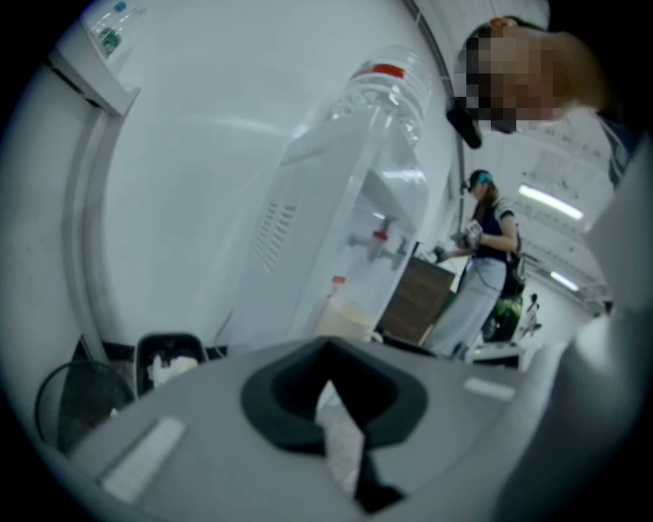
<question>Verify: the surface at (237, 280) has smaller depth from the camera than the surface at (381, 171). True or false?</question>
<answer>False</answer>
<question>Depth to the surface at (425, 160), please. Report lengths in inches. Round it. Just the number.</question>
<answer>37</answer>
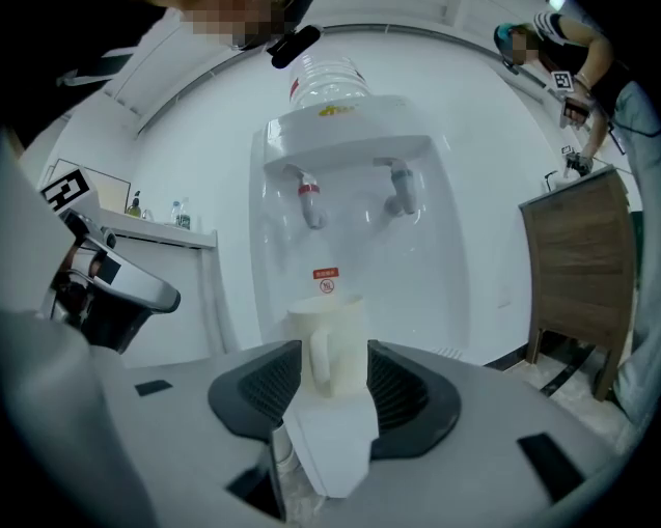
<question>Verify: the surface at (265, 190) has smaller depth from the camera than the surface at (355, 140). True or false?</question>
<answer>False</answer>
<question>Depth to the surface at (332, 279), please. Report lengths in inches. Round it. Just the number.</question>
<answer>8</answer>
